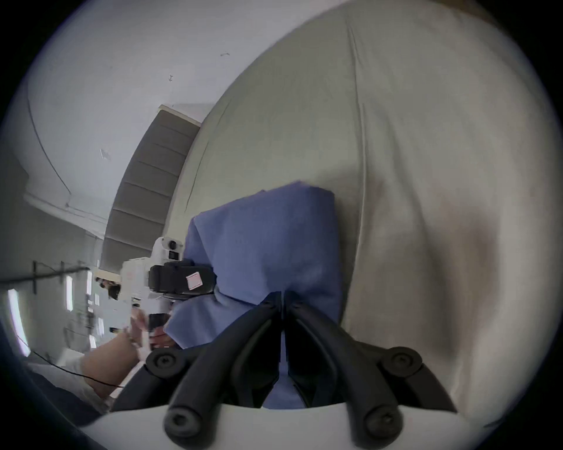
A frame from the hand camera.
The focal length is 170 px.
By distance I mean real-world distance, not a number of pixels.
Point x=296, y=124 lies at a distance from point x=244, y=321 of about 19.4 centimetres.
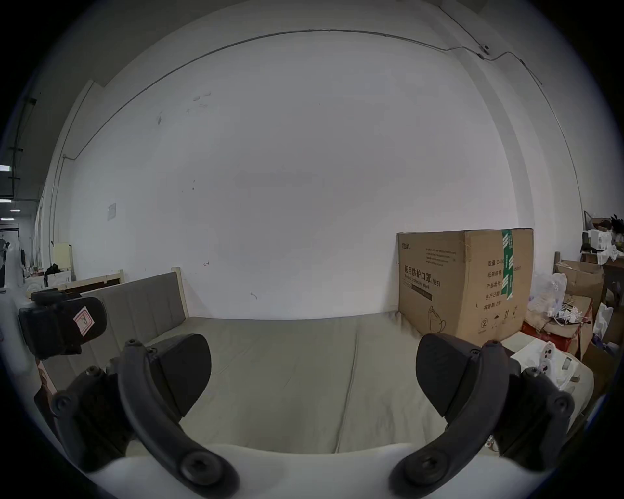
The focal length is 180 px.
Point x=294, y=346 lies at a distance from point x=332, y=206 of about 79.4 centimetres.
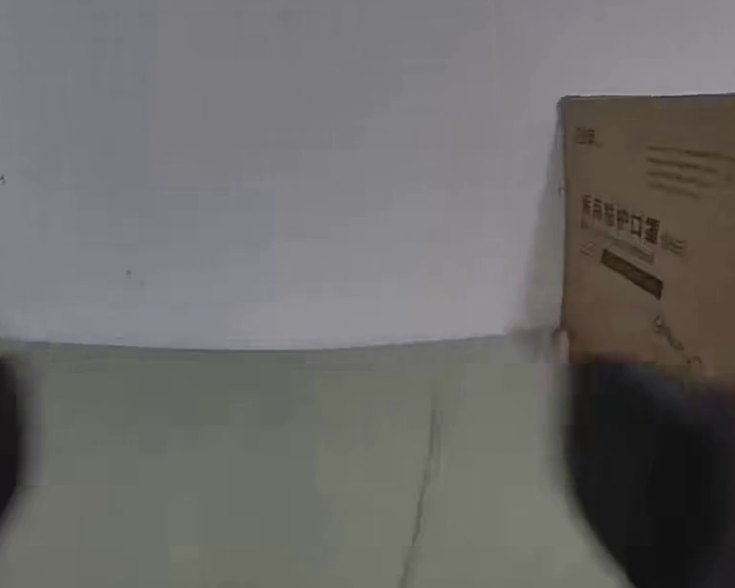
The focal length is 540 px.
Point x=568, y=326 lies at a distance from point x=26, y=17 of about 137.8 centimetres.
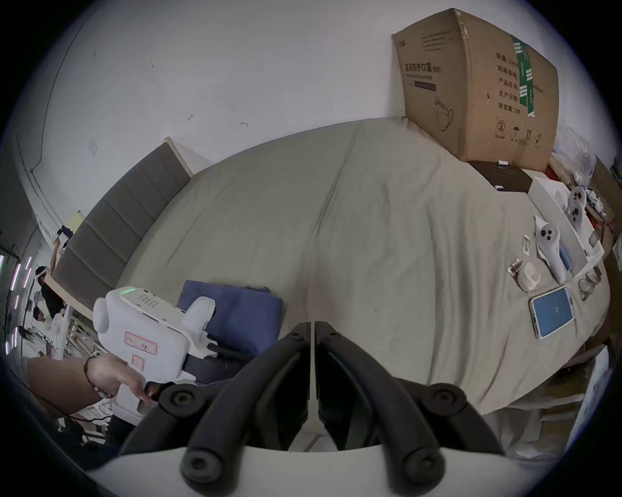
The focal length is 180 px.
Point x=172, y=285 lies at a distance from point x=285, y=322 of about 36.3 centimetres.
